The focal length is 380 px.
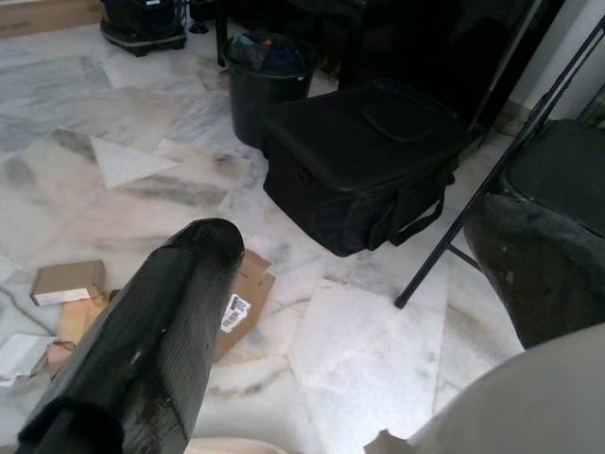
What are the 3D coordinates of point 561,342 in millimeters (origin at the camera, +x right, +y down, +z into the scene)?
(42, 20, 63)

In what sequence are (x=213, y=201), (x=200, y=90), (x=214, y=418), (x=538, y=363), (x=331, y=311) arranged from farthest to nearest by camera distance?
(x=200, y=90) → (x=213, y=201) → (x=331, y=311) → (x=214, y=418) → (x=538, y=363)

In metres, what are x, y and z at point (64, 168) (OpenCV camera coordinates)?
(-0.661, -0.144, 1.021)

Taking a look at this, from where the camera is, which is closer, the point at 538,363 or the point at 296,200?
the point at 538,363

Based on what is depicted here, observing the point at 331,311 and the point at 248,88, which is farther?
the point at 248,88

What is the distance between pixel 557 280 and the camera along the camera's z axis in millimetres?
73

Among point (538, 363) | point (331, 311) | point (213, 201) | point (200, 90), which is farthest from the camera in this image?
point (200, 90)

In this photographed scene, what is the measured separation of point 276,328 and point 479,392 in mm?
769

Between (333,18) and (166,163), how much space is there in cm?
61.3

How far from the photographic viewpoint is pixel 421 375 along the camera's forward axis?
2.557 ft

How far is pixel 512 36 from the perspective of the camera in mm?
889

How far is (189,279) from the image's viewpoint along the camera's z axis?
0.224 ft

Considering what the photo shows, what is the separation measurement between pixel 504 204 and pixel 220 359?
0.739 m

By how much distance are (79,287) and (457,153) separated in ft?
2.959

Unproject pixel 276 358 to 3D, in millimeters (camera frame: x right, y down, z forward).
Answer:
(-61, 277, 760)

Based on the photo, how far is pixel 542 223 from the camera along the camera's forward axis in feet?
0.261

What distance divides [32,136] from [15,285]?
1.705ft

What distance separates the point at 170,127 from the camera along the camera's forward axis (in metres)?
1.198

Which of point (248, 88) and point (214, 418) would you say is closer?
point (214, 418)

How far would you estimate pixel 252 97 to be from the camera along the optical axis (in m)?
1.040

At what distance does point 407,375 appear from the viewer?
77.5cm

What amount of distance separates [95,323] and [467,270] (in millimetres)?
1021

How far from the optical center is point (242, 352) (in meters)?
0.759
